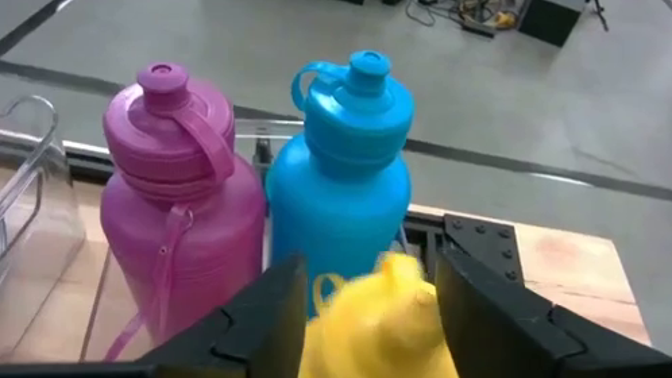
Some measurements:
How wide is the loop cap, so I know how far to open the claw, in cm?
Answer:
4.8
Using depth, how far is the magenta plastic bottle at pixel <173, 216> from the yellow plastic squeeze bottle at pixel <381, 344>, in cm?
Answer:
10.7
